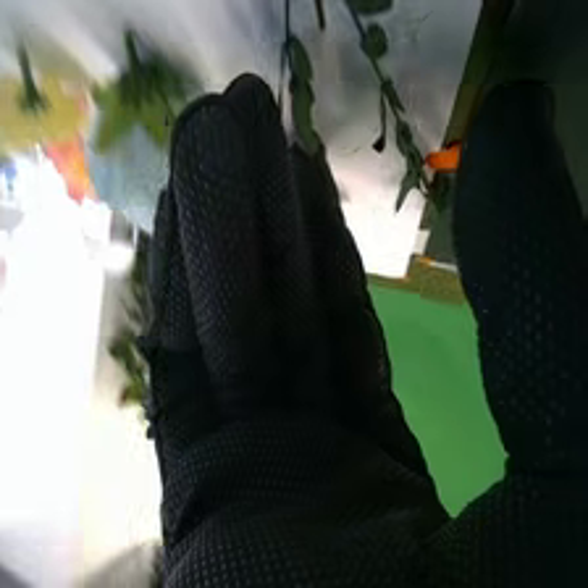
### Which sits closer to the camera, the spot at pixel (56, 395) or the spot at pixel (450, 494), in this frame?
the spot at pixel (450, 494)

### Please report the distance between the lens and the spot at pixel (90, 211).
roughly 2.56 meters

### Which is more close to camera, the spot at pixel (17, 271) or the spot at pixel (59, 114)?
the spot at pixel (59, 114)

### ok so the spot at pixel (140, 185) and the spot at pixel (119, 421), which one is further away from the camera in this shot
the spot at pixel (119, 421)

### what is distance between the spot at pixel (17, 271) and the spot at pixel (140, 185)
roughly 3.50 meters

